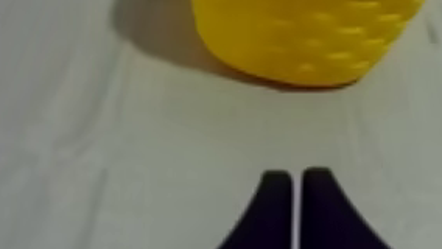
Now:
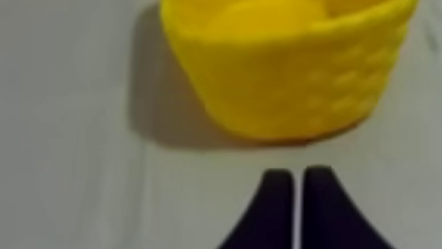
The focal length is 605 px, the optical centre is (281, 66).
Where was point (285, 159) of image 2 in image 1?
[263, 101]
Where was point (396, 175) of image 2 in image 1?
[373, 145]
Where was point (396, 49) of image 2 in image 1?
[405, 20]
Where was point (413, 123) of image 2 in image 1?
[399, 103]
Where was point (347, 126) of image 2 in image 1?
[333, 86]
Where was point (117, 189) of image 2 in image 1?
[80, 79]
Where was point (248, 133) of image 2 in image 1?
[233, 61]
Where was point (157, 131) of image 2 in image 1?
[137, 36]
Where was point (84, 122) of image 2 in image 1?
[63, 7]
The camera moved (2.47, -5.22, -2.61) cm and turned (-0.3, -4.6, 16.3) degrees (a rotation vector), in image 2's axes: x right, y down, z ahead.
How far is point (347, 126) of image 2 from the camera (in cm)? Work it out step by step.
Same point in image 1: (333, 86)
Lens distortion: small
Corrected for the turn = (333, 86) rotated by (0.3, 4.6, -16.3) degrees = (385, 61)
Shift in y = 61 - 126 = -65 px
Pixels from centre = 61 - 66 = -5 px
Depth = (focal length × move down - pixels from centre × move ahead) / shift = (605 × (-5.22) - (-5) × (-2.61)) / (-65) = (-3158.1 - 13.05) / (-65) = -3171.15 / (-65) = 48.8 cm
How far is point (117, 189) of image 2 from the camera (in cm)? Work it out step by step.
Same point in image 1: (80, 79)
Lens distortion: too large to triangulate
Depth ≈ 44.1 cm
